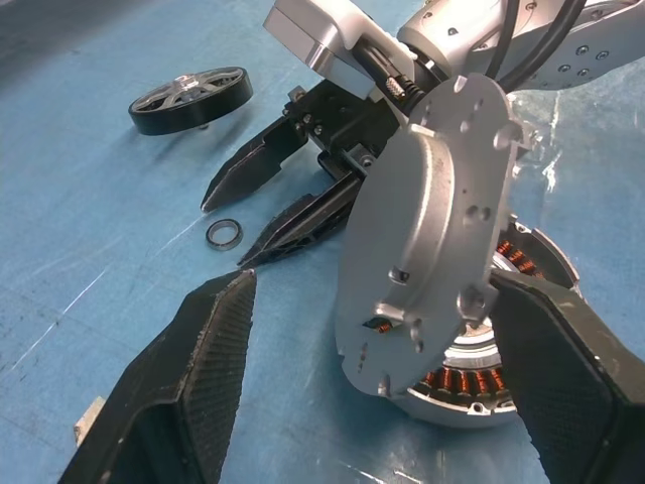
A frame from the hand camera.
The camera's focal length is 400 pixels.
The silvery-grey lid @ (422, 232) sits 4.0 in from the camera.
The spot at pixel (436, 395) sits 5.6 in from the camera.
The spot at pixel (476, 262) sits 3.4 in from the camera.
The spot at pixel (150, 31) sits 15.5 in from the camera.
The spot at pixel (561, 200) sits 8.5 in from the camera.
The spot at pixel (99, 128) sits 11.7 in from the camera.
